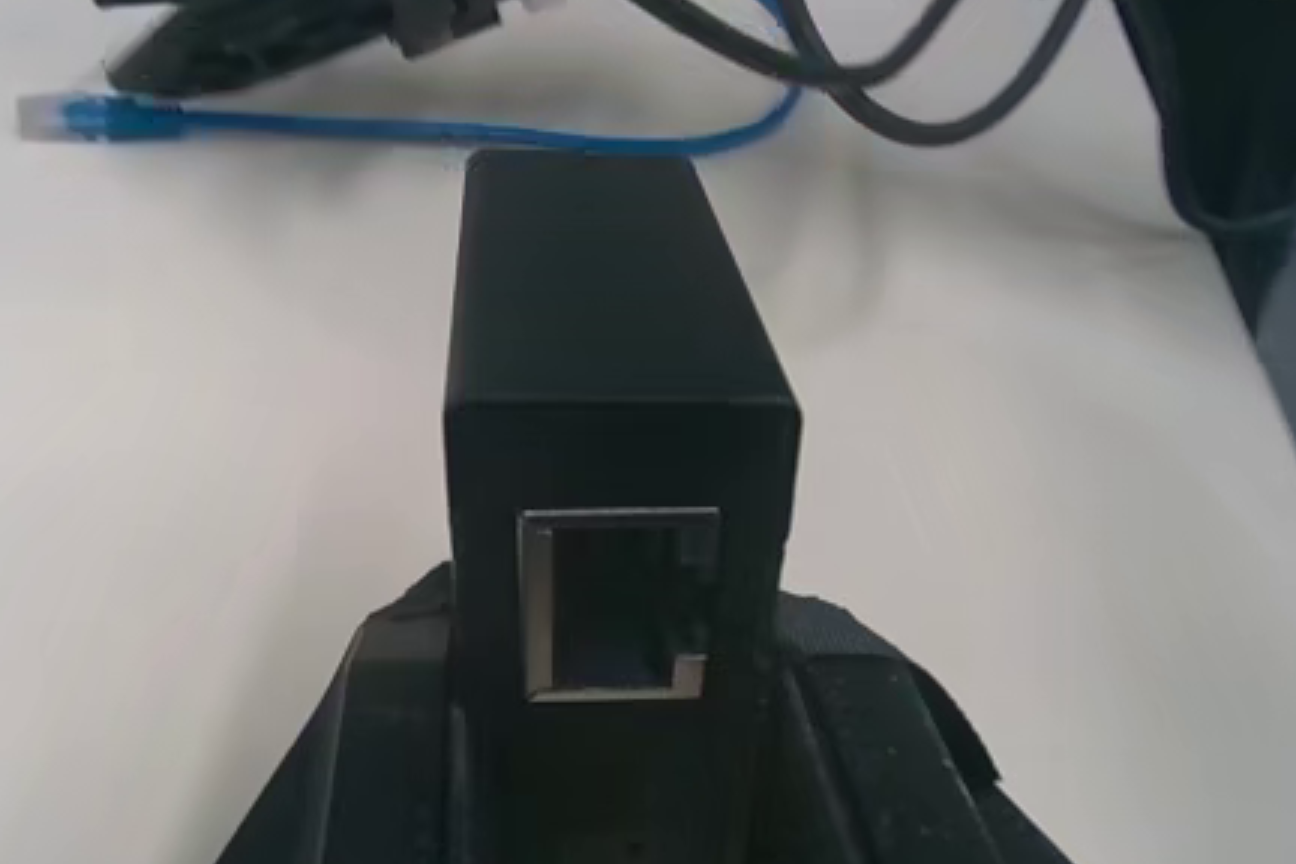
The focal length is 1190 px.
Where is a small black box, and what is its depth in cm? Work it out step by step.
Pixel: (619, 418)
Endpoints: (457, 597), (775, 597)
Size in pixels = 775 - 457 = 318 px
Physical size: about 1.9 cm
Distance from the camera = focal length * physical size / size in pixels = 1190 * 1.9 / 318 = 7.1 cm
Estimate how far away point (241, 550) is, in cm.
22.4
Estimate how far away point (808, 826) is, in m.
0.069
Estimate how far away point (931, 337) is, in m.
0.309
